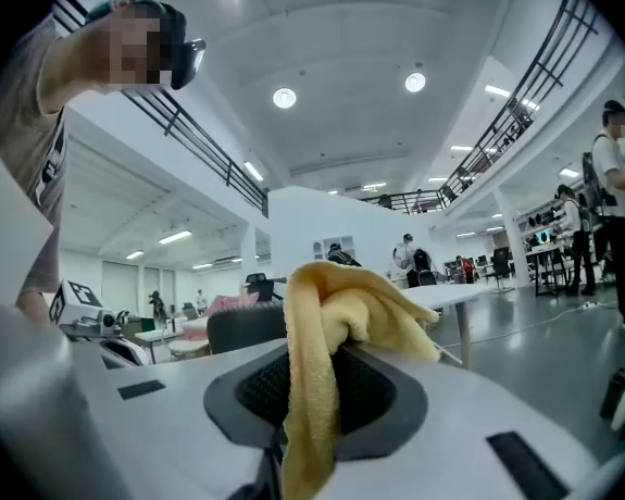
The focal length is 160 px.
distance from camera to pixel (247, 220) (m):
3.4
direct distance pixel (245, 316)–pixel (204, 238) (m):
5.2
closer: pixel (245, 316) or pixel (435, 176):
pixel (245, 316)
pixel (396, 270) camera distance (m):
3.4
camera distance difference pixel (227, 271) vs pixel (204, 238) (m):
2.0
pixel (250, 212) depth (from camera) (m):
3.6
